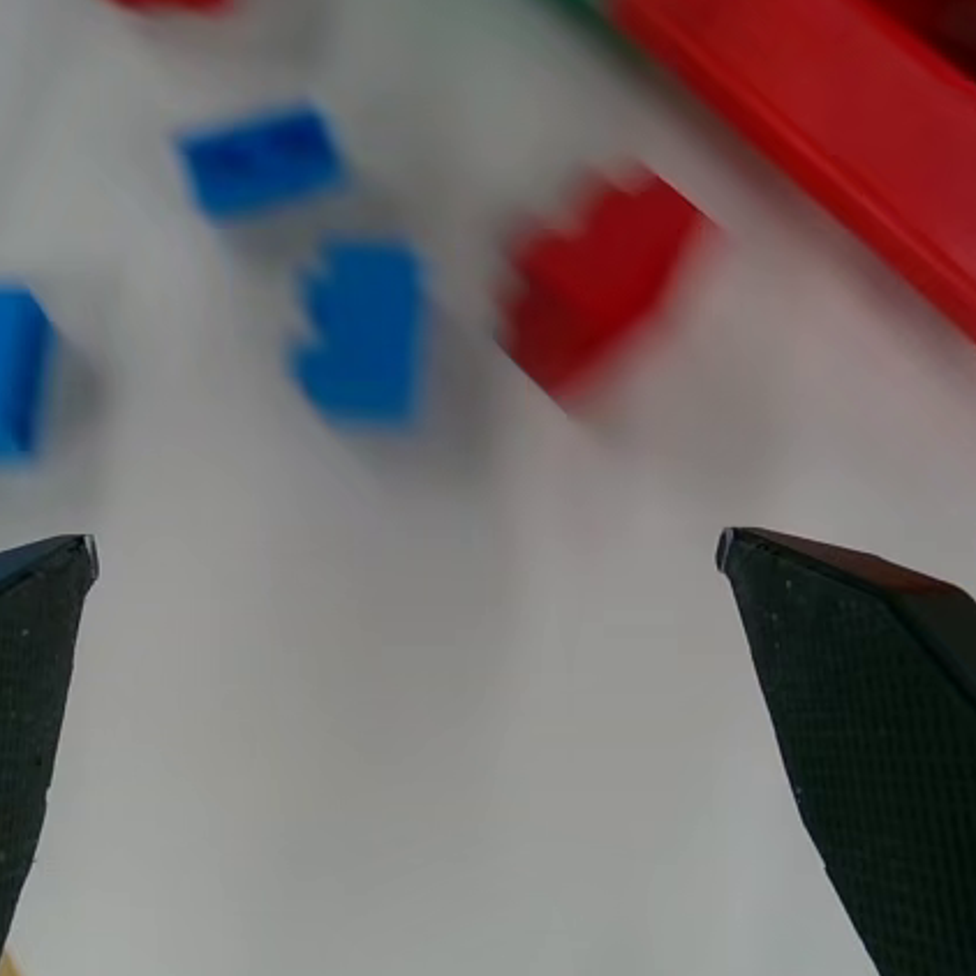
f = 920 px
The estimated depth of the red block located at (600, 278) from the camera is 16.5cm.
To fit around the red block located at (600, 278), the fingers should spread 2.3cm.
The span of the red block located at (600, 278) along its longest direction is 4.4cm.
